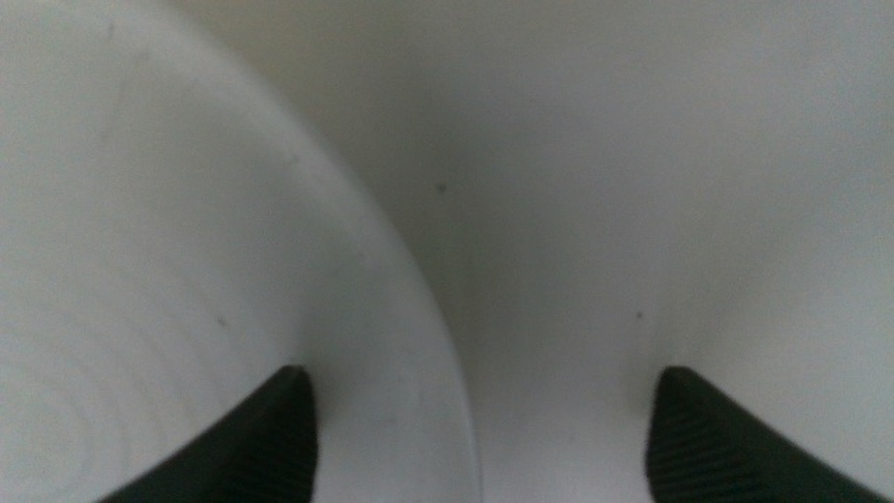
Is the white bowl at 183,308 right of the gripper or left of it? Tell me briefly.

Left, no doubt.

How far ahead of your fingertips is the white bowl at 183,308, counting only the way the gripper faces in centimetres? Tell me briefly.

About 1.0 centimetres.

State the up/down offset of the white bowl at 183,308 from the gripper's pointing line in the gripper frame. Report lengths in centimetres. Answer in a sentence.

Moving 1.9 centimetres up aligns it.

